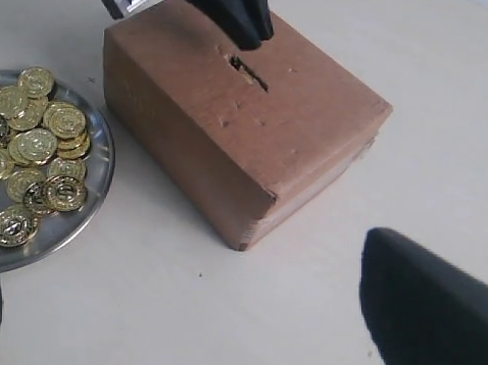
Input: How far off is the box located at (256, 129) from the hand's fingertips?
Output: Around 9.7 inches.
Input: What is the distance between the camera and the silver plate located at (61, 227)?
Output: Around 16.3 inches.
Input: Relative to my fingertips, how far to the side is the silver plate?
Output: Left 3.5 inches.
